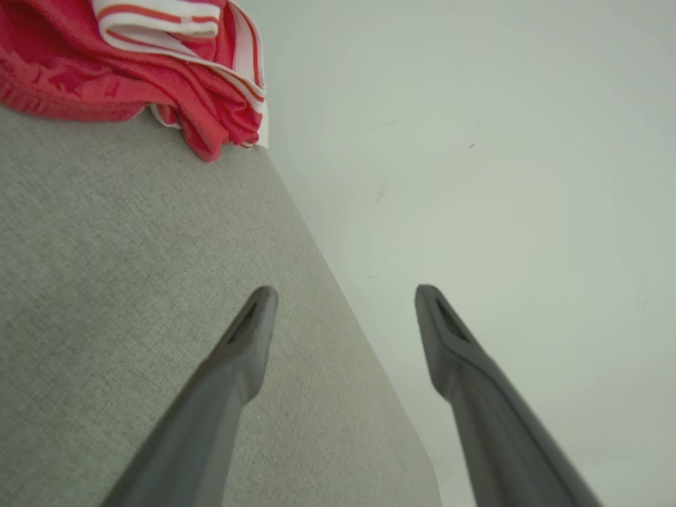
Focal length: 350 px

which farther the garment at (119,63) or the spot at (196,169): the spot at (196,169)
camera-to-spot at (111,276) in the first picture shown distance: 148 mm
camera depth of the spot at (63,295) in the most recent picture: 128 mm
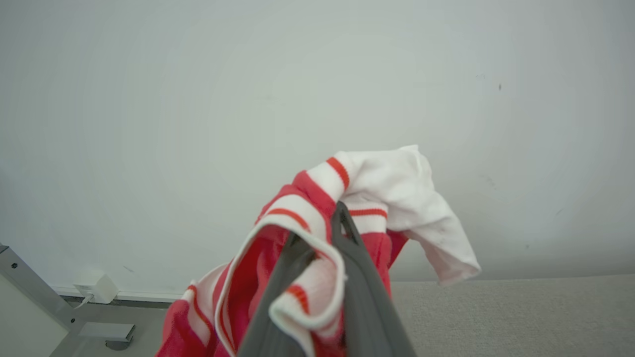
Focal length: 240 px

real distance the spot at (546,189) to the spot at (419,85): 295 mm
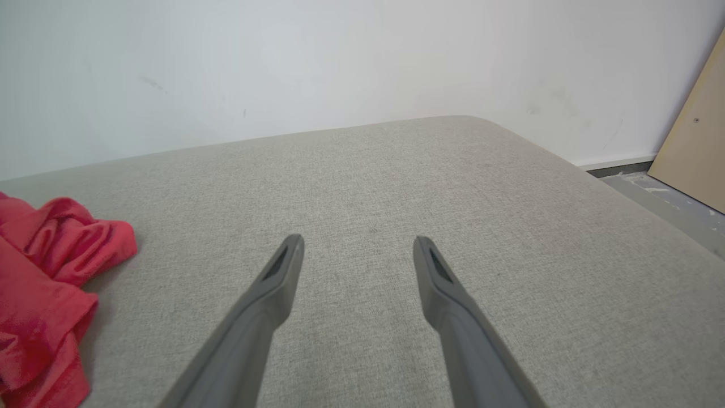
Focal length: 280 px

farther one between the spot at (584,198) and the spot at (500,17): the spot at (500,17)
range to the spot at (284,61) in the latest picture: 566 mm
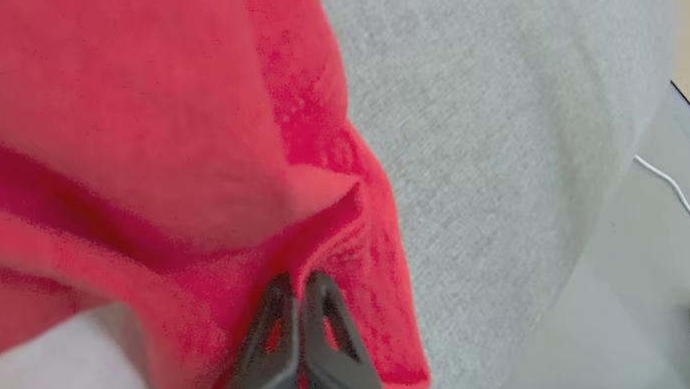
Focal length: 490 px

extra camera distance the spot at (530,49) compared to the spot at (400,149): 75 mm
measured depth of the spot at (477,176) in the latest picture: 179 mm
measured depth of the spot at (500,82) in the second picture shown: 336 mm
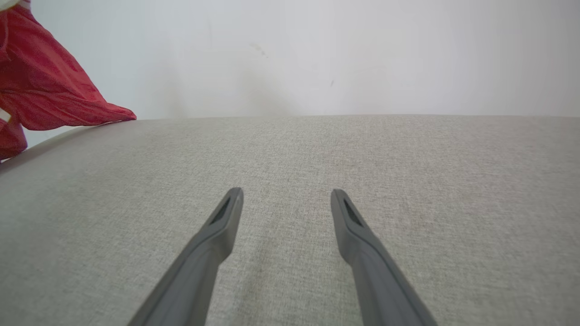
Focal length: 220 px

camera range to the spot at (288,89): 513 mm
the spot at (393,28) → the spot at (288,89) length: 234 mm
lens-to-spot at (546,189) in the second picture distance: 405 mm
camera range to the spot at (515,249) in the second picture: 476 mm
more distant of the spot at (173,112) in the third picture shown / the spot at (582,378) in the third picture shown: the spot at (173,112) in the third picture shown
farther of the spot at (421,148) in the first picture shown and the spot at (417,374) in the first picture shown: the spot at (417,374) in the first picture shown
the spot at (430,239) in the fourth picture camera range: 157 mm
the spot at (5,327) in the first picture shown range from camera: 109 mm
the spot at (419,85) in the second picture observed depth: 358 mm
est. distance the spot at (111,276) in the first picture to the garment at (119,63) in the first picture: 99 mm
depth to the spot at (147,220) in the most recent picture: 167 mm
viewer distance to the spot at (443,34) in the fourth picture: 195 mm
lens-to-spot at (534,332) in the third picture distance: 159 mm
